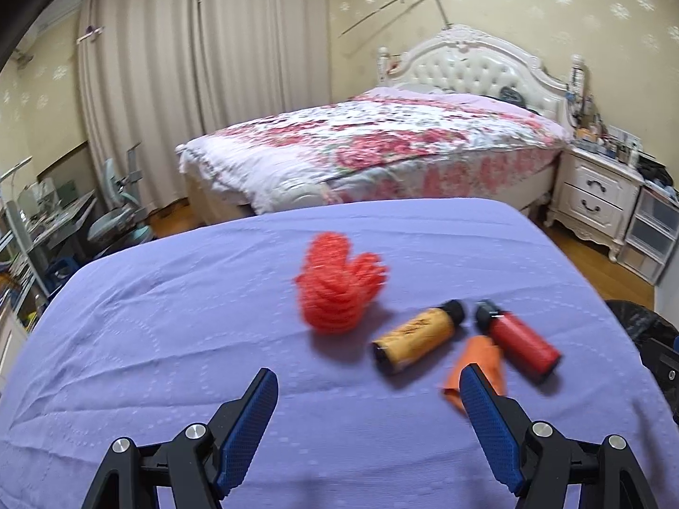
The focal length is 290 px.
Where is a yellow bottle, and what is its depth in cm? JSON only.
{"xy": [417, 336], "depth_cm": 17.4}
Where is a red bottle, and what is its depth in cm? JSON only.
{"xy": [521, 342], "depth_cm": 16.5}
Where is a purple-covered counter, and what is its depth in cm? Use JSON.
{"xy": [175, 358], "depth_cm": 19.0}
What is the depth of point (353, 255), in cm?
27.6
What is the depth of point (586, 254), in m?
1.334
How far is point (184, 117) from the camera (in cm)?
177.6
